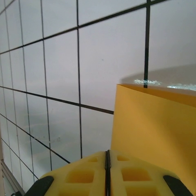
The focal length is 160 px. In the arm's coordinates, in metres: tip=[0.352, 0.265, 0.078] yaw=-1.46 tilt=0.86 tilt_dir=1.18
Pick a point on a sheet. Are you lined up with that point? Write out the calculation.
Sheet: pixel (161, 134)
Spot straight below the gripper: (158, 135)
Error right in the image ~ 0.003 m
Error up in the image ~ 0.002 m
Image right, in the arm's axes = (cos(yaw), sin(yaw)) = (cos(-1.46), sin(-1.46)) = (0.111, -0.994)
Image up, in the arm's axes = (-sin(yaw), cos(yaw)) = (0.994, 0.111)
Move = error right * image right + error up * image up = 0.003 * (0.111, -0.994) + 0.002 * (0.994, 0.111) = (0.002, -0.003) m
New position = tip + move = (0.352, 0.265) + (0.002, -0.003) = (0.354, 0.262) m
Length of the move = sqrt(0.002**2 + (-0.003)**2) = 0.004 m
Lined up (within 0.02 m)? 0.004 < 0.02, so yes
